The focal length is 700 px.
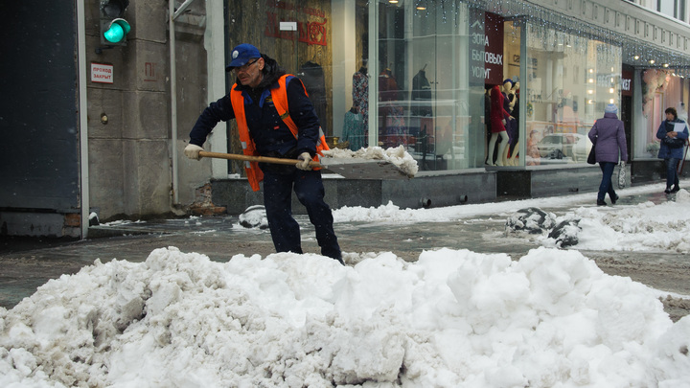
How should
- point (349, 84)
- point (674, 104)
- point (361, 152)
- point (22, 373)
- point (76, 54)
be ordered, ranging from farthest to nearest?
point (674, 104) → point (349, 84) → point (76, 54) → point (361, 152) → point (22, 373)

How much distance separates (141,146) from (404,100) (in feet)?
15.1

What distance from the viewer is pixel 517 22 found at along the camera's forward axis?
15.2 m

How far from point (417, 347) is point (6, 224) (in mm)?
8033

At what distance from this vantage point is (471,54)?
44.6 ft

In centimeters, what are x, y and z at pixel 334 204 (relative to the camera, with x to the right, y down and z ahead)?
(-15, 16, 1071)

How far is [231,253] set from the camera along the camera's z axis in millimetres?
7176

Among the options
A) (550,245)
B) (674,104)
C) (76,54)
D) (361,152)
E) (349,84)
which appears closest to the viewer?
(361,152)

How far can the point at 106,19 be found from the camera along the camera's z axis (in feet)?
30.1

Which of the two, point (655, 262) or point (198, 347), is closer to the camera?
point (198, 347)

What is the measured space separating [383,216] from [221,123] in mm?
2984

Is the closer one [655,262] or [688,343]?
[688,343]

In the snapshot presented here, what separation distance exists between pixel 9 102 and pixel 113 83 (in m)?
1.36

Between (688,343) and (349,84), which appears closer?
(688,343)

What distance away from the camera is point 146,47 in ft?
32.3

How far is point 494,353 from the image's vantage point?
317 centimetres

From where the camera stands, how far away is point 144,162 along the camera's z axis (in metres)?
9.88

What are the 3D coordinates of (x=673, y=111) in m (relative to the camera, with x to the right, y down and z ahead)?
(7.56, -1.90, 16.17)

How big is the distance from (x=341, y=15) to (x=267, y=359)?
30.4ft

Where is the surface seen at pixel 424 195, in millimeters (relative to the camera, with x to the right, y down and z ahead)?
(1311, 32, 11641)

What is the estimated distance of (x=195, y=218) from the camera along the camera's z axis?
10.4 metres

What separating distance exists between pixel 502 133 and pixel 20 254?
34.7ft

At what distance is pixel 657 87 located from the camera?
25750mm
